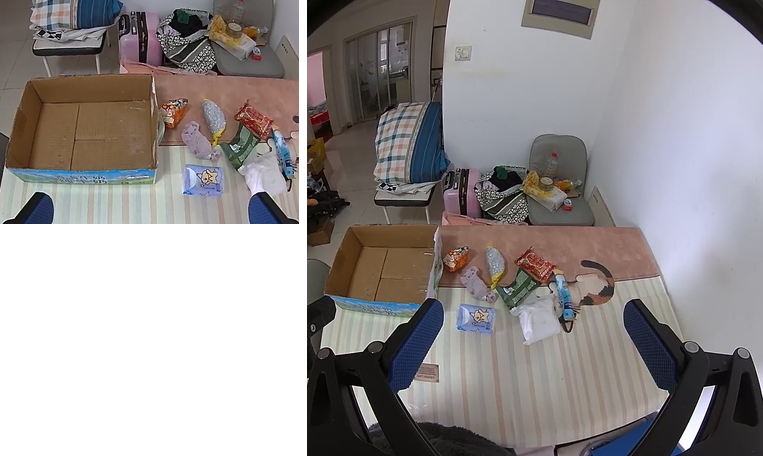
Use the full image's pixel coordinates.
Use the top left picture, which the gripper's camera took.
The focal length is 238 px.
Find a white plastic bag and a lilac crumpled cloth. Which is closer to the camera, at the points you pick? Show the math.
White plastic bag: pixel (262, 178), depth ≈ 51.0 cm
Lilac crumpled cloth: pixel (197, 140), depth ≈ 57.4 cm
Depths: 51.0 < 57.4
Answer: white plastic bag
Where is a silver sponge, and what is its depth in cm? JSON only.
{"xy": [213, 116], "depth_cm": 62.0}
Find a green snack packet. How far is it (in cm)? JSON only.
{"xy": [239, 146], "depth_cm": 57.2}
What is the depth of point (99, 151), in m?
0.592
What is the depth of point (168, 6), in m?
1.292
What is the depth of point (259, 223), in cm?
9.9
